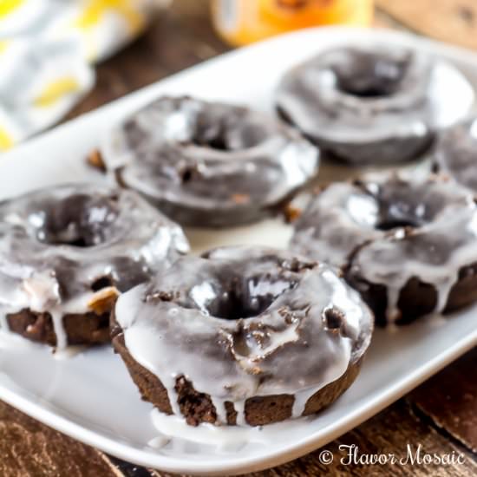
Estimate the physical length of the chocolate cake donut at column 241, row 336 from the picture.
79 mm
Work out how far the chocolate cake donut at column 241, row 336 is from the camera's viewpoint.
429 mm
